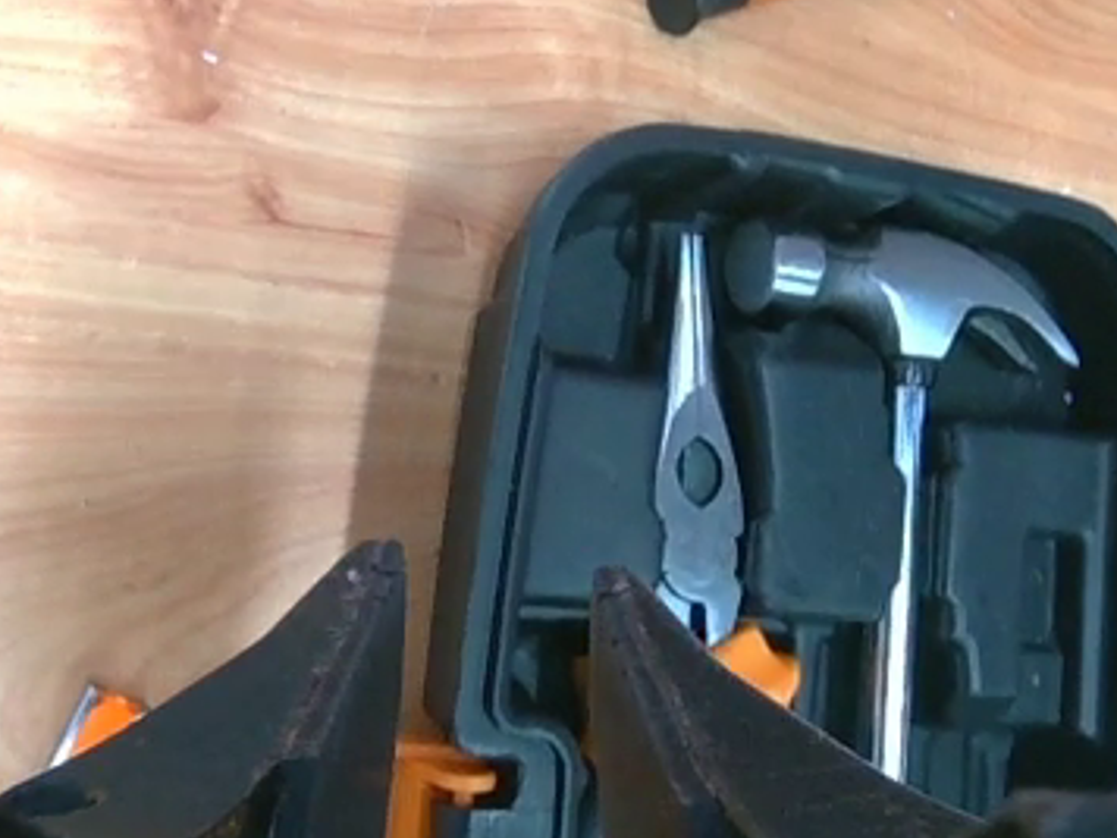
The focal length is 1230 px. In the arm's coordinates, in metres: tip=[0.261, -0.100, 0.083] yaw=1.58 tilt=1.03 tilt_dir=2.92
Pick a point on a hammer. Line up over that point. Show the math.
Hammer: at (908, 293)
Going straight down, the gripper lands at: (347, 576)
Offset right in the picture ≈ 0.101 m
Offset up in the picture ≈ 0.056 m
Picture right, in the arm's axes = (cos(yaw), sin(yaw)) = (cos(1.58), sin(1.58)) = (-0.009, 1.000)
Picture up, in the arm's axes = (-sin(yaw), cos(yaw)) = (-1.000, -0.009)
Move = offset right * picture right + offset up * picture up = 0.101 * (-0.009, 1.000) + 0.056 * (-1.000, -0.009) = (-0.057, 0.100) m
New position = tip + move = (0.261, -0.100) + (-0.057, 0.100) = (0.204, 0.000) m
Length of the move = sqrt((-0.057)^2 + 0.100^2) = 0.115 m
Lined up already (within 0.02 m)? 0.115 >= 0.02, so no
